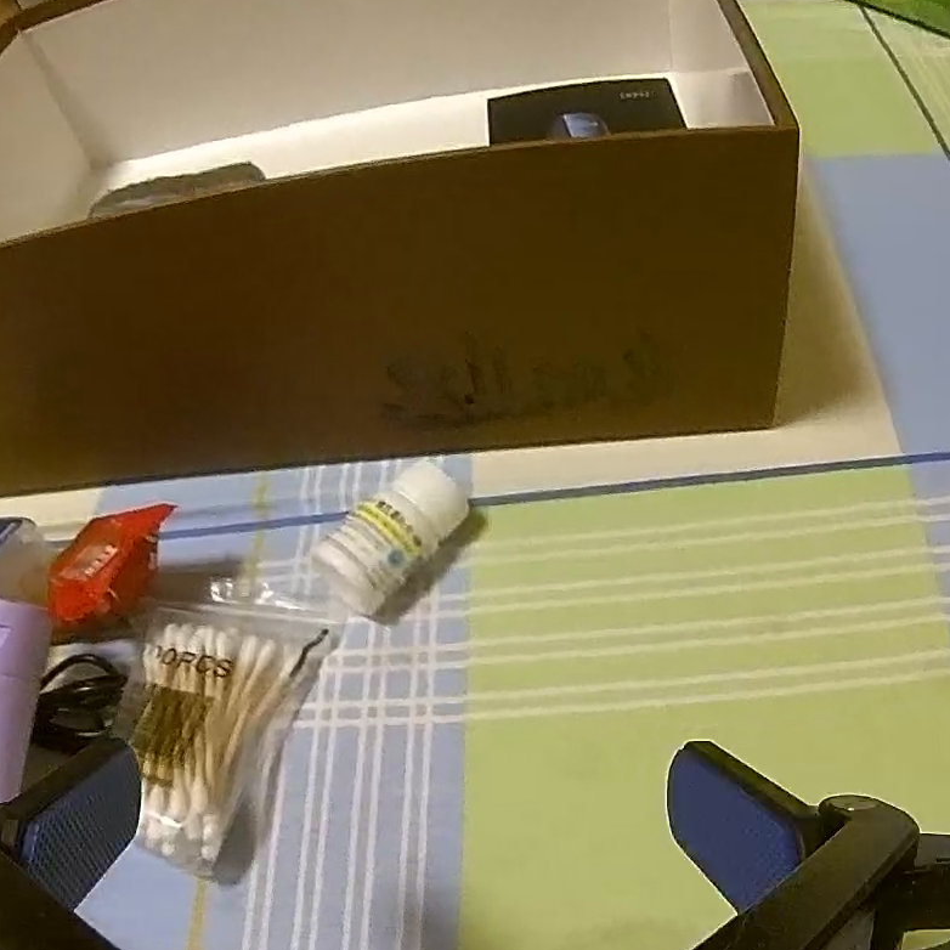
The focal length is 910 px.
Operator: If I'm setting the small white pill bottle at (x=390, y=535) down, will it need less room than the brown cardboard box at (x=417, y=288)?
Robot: yes
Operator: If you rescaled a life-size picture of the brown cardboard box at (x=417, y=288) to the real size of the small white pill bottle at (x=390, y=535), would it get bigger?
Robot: no
